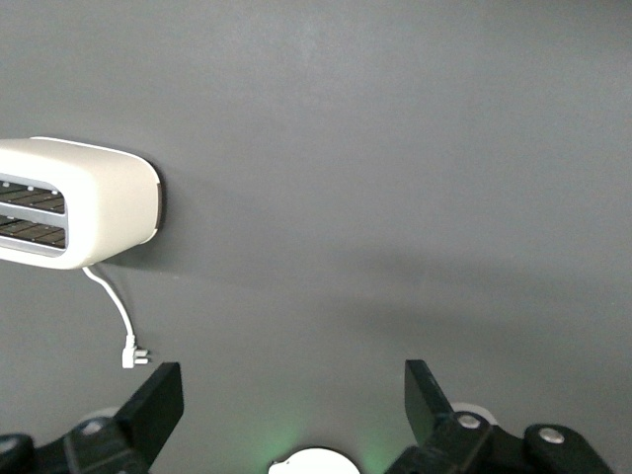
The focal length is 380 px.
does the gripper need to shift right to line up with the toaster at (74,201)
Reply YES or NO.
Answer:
NO
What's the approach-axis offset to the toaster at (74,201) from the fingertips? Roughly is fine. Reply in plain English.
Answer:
The approach-axis offset between the TCP and the toaster at (74,201) is 10 in.
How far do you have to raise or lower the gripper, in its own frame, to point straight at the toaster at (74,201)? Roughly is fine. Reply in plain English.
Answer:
The gripper's vertical error to the toaster at (74,201), expressed in its own frame, is 3 in up.
